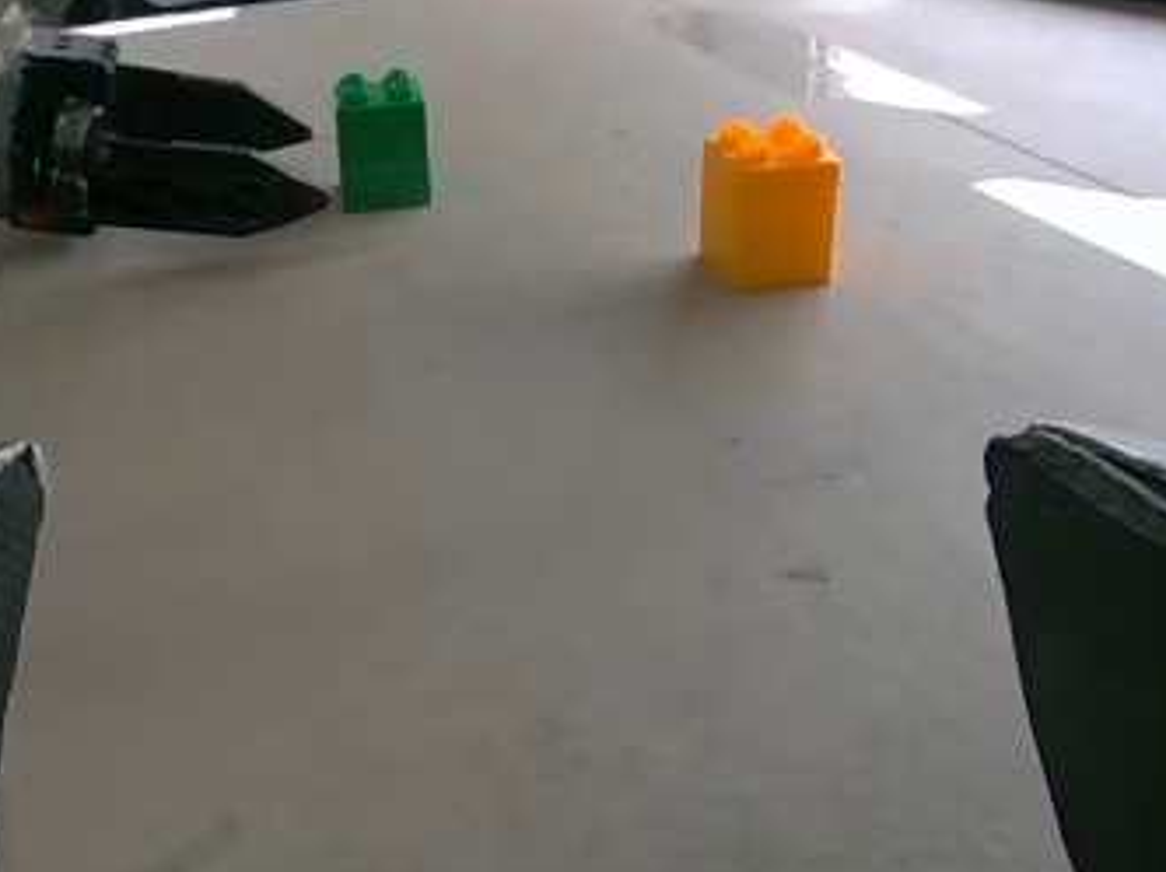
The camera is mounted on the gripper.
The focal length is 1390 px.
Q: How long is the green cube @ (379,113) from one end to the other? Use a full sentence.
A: At its longest, the green cube @ (379,113) measures roughly 4.1 centimeters.
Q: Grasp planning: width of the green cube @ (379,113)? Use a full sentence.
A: The green cube @ (379,113) is roughly 2.9 centimeters across.
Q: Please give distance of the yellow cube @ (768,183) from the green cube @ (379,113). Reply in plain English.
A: Straight-line distance, the yellow cube @ (768,183) to the green cube @ (379,113): 13.6 centimeters.
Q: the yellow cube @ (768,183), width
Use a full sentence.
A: The physical width of the yellow cube @ (768,183) comes out to 3.8 centimeters.
